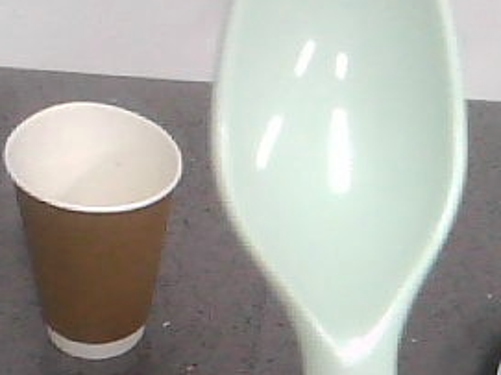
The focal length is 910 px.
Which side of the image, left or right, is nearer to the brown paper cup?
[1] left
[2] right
[1] left
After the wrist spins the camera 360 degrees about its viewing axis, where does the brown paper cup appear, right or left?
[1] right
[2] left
[2] left
